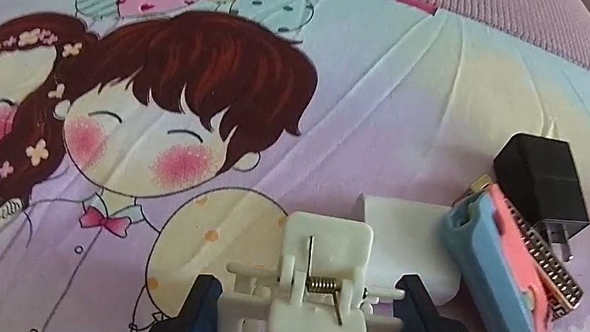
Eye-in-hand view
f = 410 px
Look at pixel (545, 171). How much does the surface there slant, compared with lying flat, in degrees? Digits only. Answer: 6
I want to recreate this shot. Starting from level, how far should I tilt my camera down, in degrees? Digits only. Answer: 54
